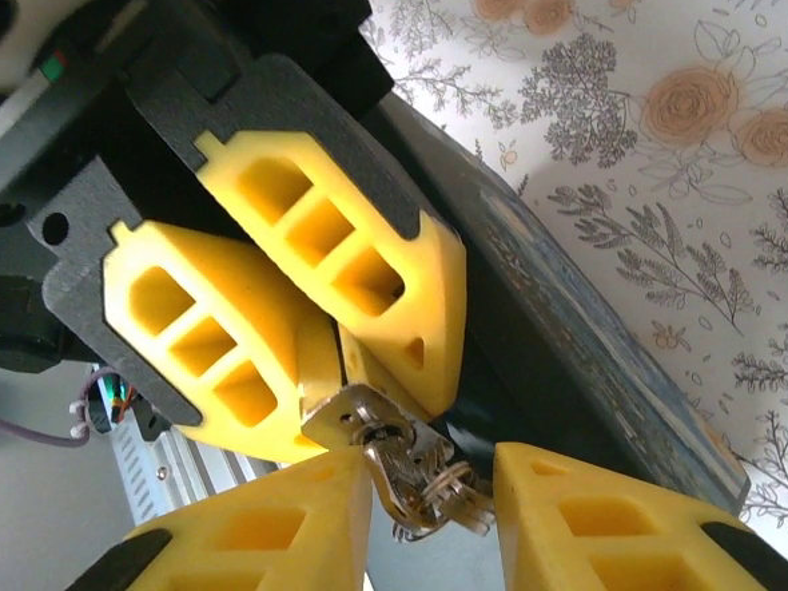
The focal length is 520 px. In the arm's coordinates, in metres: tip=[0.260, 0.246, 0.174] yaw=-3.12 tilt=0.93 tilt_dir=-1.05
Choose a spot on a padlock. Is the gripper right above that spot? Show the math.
Padlock: at (345, 416)
Spot straight below the gripper: (432, 468)
Gap right in the picture: about -0.008 m
Gap up in the picture: about 0.009 m
Picture right, in the arm's axes = (cos(yaw), sin(yaw)) = (cos(-3.12), sin(-3.12)) = (-1.000, -0.022)
Picture up, in the arm's axes = (-sin(yaw), cos(yaw)) = (0.022, -1.000)
Move = gap right * picture right + gap up * picture up = -0.008 * (-1.000, -0.022) + 0.009 * (0.022, -1.000) = (0.008, -0.009) m
Goal = tip + move = (0.260, 0.246) + (0.008, -0.009) = (0.268, 0.237) m
Length of the move = sqrt(0.008^2 + (-0.009)^2) = 0.012 m
Lined up (within 0.02 m)? 0.012 < 0.02, so yes
